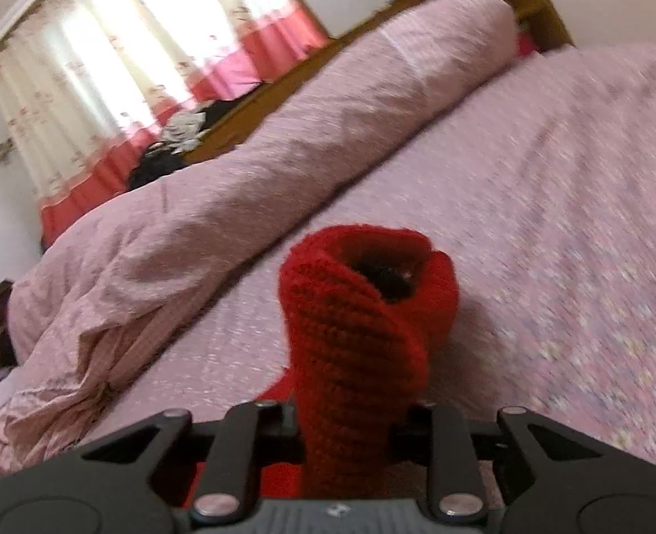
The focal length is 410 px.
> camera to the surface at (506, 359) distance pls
0.221 m
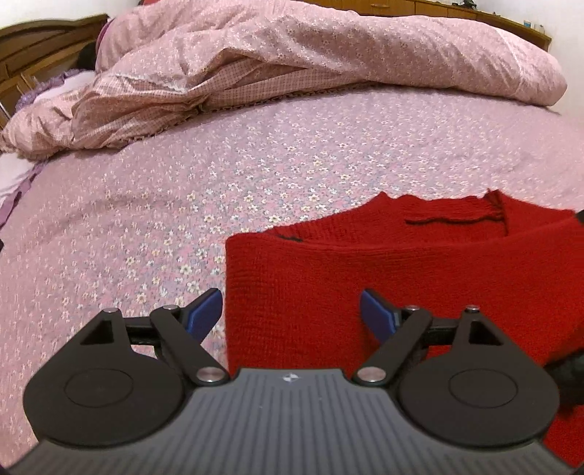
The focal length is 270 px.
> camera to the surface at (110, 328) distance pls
0.077 m
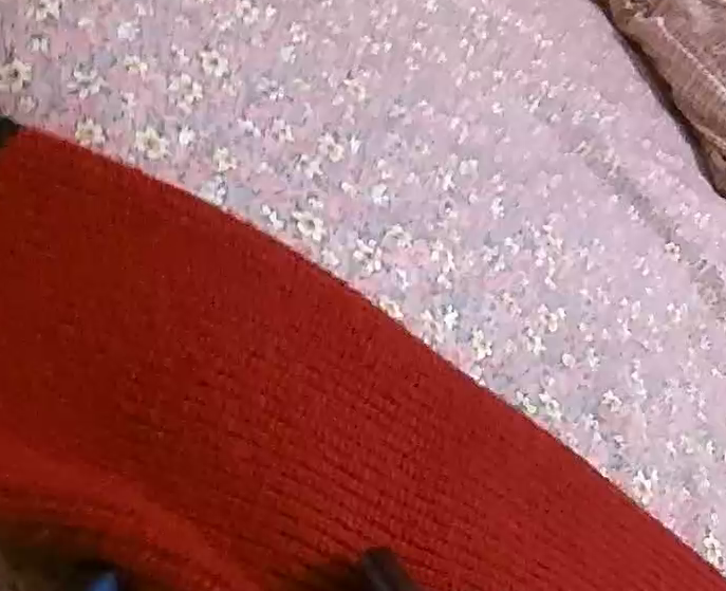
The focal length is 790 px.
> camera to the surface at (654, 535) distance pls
0.209 m
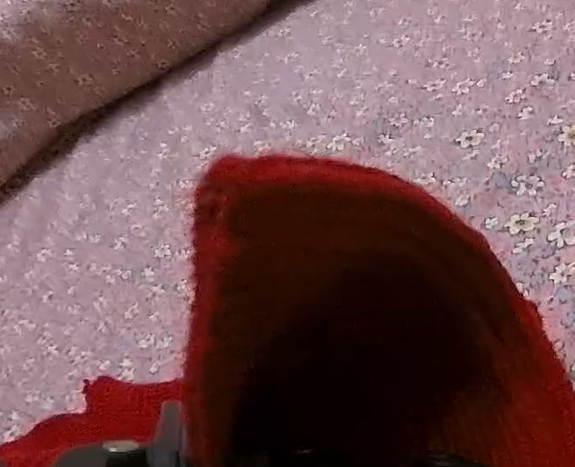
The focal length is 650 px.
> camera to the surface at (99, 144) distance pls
0.525 m
